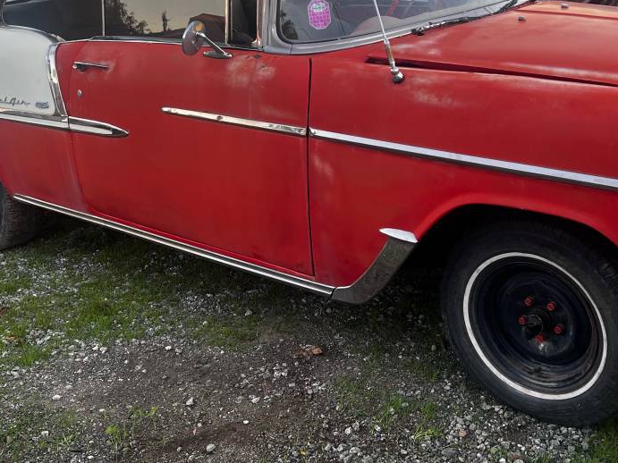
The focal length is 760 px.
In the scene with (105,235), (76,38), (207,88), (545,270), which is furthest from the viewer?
(105,235)

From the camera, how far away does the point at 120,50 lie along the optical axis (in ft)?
11.2

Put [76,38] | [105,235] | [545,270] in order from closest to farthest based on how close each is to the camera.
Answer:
[545,270] → [76,38] → [105,235]

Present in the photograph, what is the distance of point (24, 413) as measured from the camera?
3.11m

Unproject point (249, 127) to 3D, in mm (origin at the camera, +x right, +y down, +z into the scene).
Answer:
(-226, -406, 2969)

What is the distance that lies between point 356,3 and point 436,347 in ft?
4.86

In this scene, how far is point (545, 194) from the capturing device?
7.59 ft

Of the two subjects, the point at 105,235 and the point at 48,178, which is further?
the point at 105,235

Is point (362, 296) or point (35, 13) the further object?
point (35, 13)

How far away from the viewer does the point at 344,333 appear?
11.3 feet

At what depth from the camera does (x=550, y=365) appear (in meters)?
2.73

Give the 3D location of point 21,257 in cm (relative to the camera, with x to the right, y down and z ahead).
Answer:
(-163, 15, 451)

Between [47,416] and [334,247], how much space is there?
4.25 ft

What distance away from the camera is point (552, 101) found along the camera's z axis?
7.46 ft

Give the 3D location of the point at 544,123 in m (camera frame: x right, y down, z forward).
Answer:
(0.72, -0.33, 2.27)

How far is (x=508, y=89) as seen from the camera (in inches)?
93.3

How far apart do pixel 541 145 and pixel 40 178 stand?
106 inches

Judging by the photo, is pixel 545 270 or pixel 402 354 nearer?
pixel 545 270

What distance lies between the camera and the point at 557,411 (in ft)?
8.68

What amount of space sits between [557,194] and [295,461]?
4.23ft

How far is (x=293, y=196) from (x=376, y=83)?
58 centimetres

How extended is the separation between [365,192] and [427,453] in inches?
37.3

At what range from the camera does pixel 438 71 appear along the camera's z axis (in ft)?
8.33
